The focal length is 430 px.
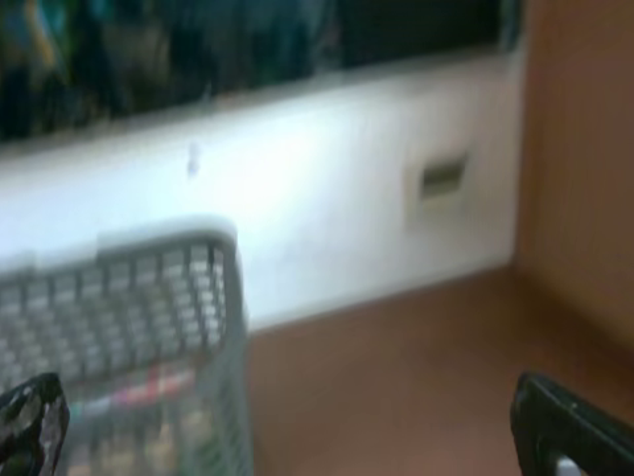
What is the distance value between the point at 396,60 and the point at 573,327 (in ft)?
1.672

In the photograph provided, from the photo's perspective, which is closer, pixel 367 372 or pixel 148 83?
pixel 148 83

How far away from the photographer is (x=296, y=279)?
0.784 metres

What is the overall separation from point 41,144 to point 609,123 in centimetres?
80.0

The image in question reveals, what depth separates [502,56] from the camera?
2.335ft

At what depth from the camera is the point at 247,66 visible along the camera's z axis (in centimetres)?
61.4

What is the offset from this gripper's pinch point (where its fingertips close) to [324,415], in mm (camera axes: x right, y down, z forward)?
(15, 218, 516)

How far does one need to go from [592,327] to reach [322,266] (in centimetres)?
44.5

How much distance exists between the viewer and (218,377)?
34.0 cm

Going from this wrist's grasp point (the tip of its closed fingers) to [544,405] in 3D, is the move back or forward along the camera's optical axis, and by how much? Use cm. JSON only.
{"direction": "back", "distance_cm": 1.7}

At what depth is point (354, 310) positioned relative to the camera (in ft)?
2.674

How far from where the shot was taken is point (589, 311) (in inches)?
28.87

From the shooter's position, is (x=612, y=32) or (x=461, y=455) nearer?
(x=461, y=455)

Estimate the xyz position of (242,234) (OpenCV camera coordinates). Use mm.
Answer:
(-126, -6, 715)

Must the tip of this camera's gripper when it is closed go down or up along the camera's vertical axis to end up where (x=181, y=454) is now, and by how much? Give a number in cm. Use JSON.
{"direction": "down", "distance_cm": 16.0}

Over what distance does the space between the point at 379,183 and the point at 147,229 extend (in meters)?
0.394

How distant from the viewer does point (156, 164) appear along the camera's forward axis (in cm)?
62.8

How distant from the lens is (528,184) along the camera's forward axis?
0.808 meters

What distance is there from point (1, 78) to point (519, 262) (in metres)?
0.926

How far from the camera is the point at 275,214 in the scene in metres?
0.716

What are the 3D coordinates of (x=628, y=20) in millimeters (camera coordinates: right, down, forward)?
(394, -276, 563)

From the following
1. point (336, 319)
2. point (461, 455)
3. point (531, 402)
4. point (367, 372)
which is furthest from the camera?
point (336, 319)

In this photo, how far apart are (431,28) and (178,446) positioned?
0.656 meters

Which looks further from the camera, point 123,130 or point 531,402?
point 123,130

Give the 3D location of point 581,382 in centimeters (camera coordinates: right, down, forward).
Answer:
(36.6, 20.1, 61.3)

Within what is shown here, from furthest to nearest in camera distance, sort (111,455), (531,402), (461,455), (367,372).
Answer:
(367,372), (461,455), (111,455), (531,402)

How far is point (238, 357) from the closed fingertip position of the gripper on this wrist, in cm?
29.7
